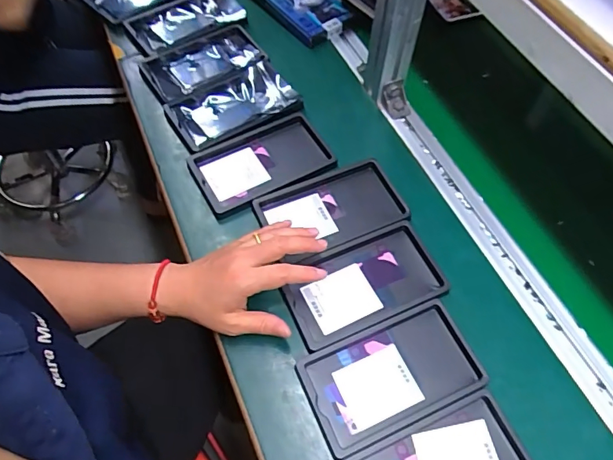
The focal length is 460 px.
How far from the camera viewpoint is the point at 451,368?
1.456 ft

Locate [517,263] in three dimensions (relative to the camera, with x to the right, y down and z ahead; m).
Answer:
(0.237, 0.037, 0.522)

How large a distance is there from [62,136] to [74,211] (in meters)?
0.343

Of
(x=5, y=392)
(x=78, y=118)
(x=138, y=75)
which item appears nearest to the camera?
(x=5, y=392)

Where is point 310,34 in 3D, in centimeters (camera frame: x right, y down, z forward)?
(0.6, -29.1, 69.2)

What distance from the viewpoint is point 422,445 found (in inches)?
16.20

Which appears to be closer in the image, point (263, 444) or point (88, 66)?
point (263, 444)

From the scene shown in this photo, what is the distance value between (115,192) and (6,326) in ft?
3.935

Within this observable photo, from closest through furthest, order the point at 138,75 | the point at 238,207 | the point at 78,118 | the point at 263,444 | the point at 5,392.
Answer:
1. the point at 5,392
2. the point at 263,444
3. the point at 238,207
4. the point at 138,75
5. the point at 78,118

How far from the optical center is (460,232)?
1.752 ft

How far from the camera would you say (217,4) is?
70.6 cm

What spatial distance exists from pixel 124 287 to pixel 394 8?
0.405m

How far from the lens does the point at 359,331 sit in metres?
0.461

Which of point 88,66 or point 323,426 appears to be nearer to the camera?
point 323,426

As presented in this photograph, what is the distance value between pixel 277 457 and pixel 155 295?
0.183 meters

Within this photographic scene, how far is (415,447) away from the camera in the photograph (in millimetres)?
410

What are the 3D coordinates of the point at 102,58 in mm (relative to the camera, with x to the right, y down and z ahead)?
(-452, -381, 1032)

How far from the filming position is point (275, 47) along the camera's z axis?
717mm

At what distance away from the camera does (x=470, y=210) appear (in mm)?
553

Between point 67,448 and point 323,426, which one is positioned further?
point 323,426

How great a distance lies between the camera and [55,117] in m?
1.008

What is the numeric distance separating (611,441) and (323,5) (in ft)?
2.142

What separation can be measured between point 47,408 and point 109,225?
1204mm
